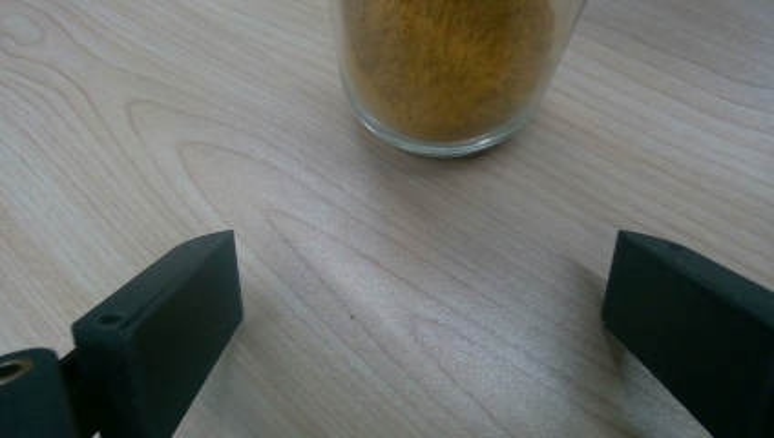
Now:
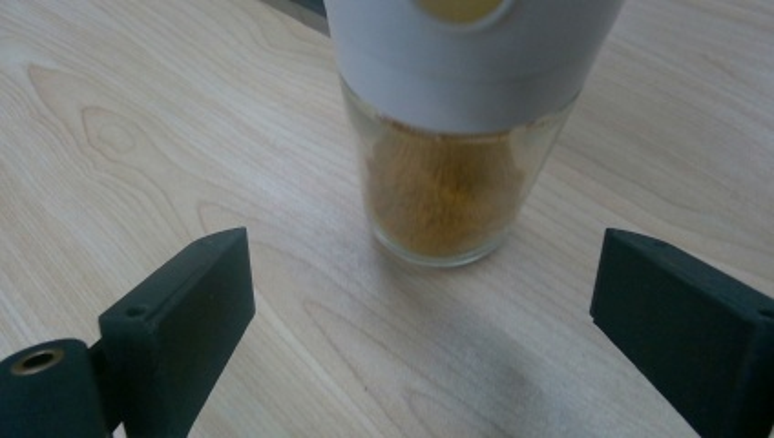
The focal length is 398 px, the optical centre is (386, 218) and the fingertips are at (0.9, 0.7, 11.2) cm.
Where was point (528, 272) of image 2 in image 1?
[559, 165]
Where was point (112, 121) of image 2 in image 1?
[14, 10]
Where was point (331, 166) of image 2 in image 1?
[300, 54]
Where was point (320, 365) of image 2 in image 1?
[290, 289]
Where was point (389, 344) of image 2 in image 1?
[382, 258]
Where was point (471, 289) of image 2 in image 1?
[487, 187]
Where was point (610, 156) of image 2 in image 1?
[652, 30]
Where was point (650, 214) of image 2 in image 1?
[710, 94]
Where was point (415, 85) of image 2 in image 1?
out of view
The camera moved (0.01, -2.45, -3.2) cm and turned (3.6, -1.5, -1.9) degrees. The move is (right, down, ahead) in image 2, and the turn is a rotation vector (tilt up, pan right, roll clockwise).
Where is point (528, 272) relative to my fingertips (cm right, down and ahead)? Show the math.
Same point in image 1: (559, 165)
Lens distortion: small
Without the rotation = (559, 165) rotated by (-3.6, 1.5, 1.9) degrees = (572, 196)
Disparity in y = 196 - 272 = -76 px
Pixels from centre = 196 - 218 = -22 px
Depth = (focal length * move down - pixels from centre * move ahead) / disparity = (398 * (-2.45) - (-22) * (-3.2)) / (-76) = (-975.1 - 70.4) / (-76) = -1045.5 / (-76) = 13.8 cm
Right of the camera = (x - centre x) * depth / focal length = (528 - 386) * 13.8 / 398 = 4.9 cm
Down from the camera = (y - centre y) * depth / focal length = (272 - 218) * 13.8 / 398 = 1.9 cm
Offset = (right, down, depth) - fingertips = (4.9, 1.9, 13.8) - (0.9, 0.7, 11.2) = (4.0, 1.2, 2.6) cm
Between the fingers? no
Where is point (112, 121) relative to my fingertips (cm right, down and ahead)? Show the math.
Same point in image 1: (14, 10)
Lens distortion: small
Without the rotation = (14, 10) rotated by (-3.6, 1.5, 1.9) degrees = (50, 34)
Disparity in y = 34 - 121 = -87 px
Pixels from centre = 34 - 218 = -184 px
Depth = (focal length * move down - pixels from centre * move ahead) / disparity = (398 * (-2.45) - (-184) * (-3.2)) / (-87) = (-975.1 - 588.8) / (-87) = -1563.9 / (-87) = 18.0 cm
Right of the camera ~ -12.6 cm
Down from the camera ~ -4.4 cm
Offset = (right, down, depth) - fingertips = (-12.6, -4.4, 18.0) - (0.9, 0.7, 11.2) = (-13.5, -5.1, 6.8) cm
Between the fingers? no
